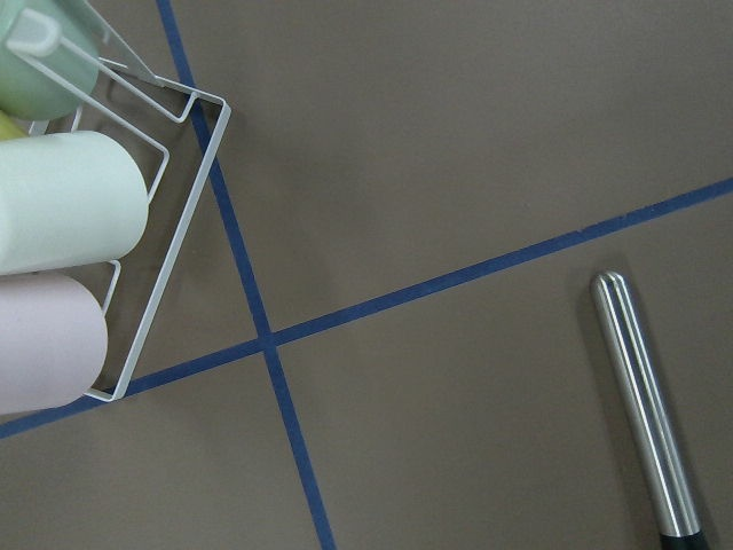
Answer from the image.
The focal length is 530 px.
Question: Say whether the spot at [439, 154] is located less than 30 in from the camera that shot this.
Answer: Yes.

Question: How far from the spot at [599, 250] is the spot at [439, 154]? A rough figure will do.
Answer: About 5 in.

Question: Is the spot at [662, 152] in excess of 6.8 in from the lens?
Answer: Yes.

